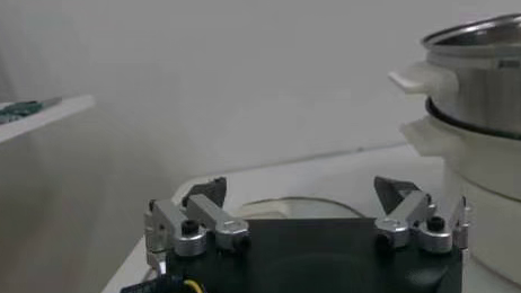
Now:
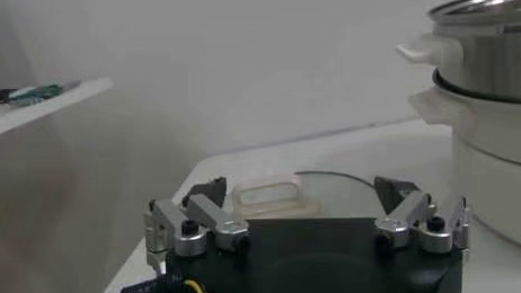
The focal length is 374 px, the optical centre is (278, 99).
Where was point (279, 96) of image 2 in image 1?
[267, 117]
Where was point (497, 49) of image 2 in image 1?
[493, 82]
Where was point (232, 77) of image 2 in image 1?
[220, 97]
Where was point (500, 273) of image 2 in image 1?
out of view
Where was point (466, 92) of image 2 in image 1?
[460, 124]
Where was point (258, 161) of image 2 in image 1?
[244, 184]
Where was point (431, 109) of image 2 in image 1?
[423, 140]
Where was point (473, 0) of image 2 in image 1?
[466, 28]
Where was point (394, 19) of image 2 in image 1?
[384, 44]
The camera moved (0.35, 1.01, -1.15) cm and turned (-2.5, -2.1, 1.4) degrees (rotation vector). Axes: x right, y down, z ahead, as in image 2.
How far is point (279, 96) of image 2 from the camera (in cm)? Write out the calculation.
In image 1: (267, 117)
Lens distortion: small
Without the rotation = (267, 117) rotated by (2.5, 2.1, -1.4) degrees = (281, 101)
Disparity in y = 101 − 96 = 5 px, too small to triangulate
Depth ≈ 73.7 cm
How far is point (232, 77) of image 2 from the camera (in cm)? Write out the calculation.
In image 1: (220, 97)
Lens distortion: small
Without the rotation = (220, 97) rotated by (2.5, 2.1, -1.4) degrees = (234, 82)
Disparity in y = 82 − 77 = 5 px, too small to triangulate
Depth ≈ 73.9 cm
